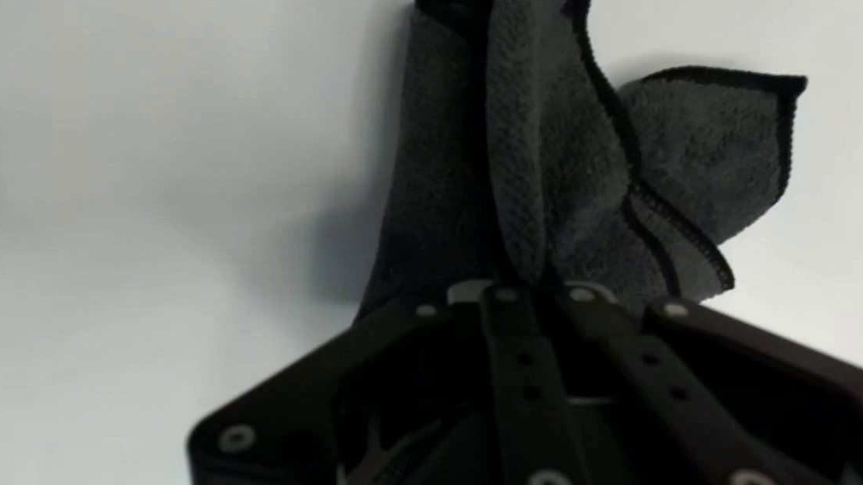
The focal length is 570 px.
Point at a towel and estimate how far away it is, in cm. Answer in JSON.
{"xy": [556, 188], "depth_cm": 16.7}
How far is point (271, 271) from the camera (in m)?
0.22
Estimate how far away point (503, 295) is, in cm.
12.6
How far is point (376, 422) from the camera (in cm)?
10.7
